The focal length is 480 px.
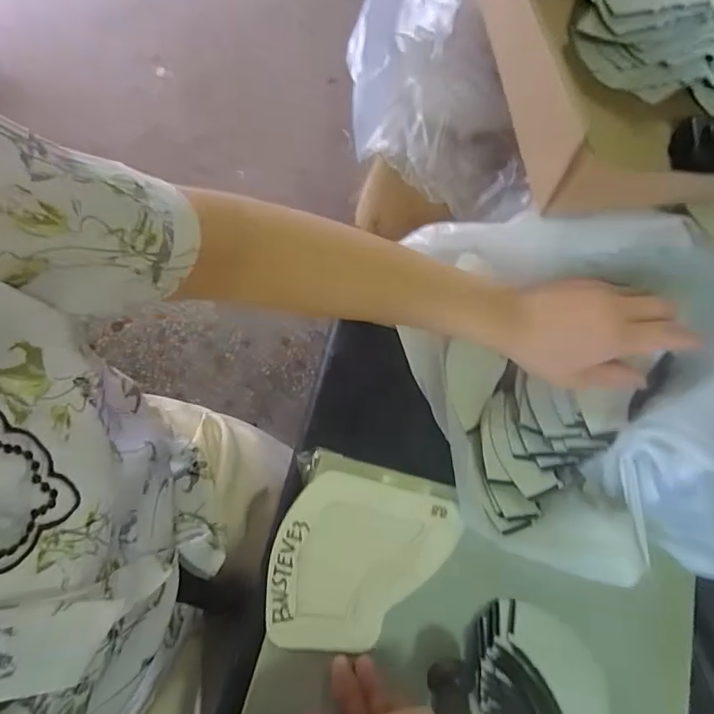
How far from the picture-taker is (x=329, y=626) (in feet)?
1.054

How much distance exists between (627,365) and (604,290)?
62 millimetres

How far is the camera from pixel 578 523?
0.324 meters

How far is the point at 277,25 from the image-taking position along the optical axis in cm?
163.5

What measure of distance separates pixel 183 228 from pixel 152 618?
0.270 metres

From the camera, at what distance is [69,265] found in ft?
0.772

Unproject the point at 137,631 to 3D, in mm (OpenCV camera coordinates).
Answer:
(-144, 185, 330)

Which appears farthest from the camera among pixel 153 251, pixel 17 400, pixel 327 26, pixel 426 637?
pixel 327 26

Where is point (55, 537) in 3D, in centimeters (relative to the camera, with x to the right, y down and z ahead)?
(-13.4, 8.2, 22.8)

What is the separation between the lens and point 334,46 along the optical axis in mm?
1532

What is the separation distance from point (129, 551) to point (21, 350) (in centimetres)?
16.6

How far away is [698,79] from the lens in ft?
1.206

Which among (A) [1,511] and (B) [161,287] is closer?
(A) [1,511]

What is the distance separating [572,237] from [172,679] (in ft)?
1.681

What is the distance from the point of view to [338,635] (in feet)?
1.046

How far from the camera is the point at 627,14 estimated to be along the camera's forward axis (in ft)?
1.198

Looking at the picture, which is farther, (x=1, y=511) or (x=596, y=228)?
(x=596, y=228)

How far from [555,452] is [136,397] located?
0.342 meters

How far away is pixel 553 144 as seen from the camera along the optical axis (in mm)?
403

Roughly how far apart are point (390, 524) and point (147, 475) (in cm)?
19.0

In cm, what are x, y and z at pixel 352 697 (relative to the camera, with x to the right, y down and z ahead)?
(-0.1, 21.6, 29.8)

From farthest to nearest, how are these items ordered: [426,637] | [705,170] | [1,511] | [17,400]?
[705,170]
[426,637]
[17,400]
[1,511]
